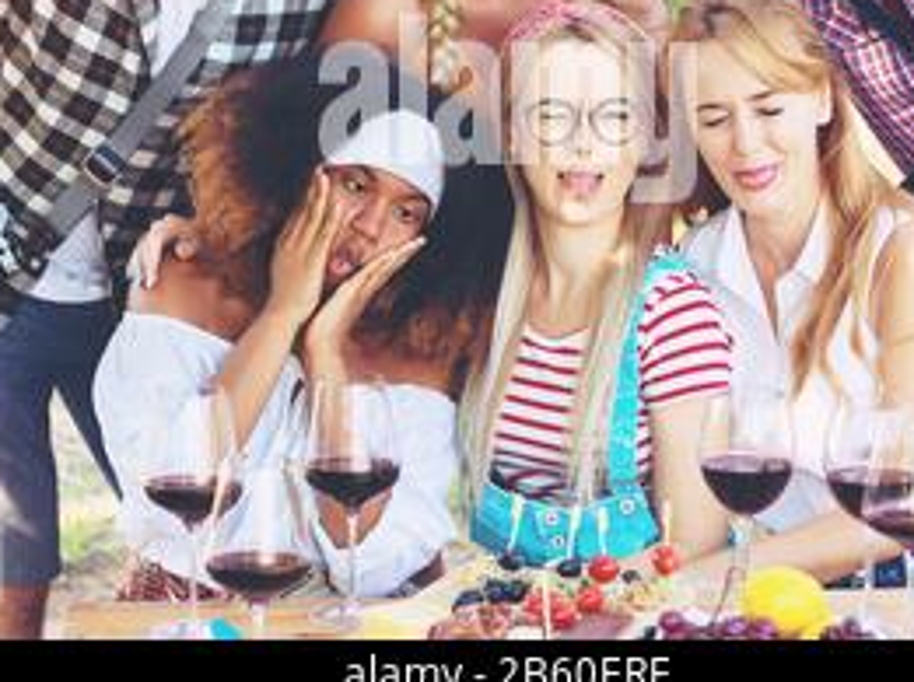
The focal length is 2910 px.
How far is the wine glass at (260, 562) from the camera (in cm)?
399.0
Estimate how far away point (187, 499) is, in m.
4.145
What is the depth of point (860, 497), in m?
4.037
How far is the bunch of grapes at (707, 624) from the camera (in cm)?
394.3
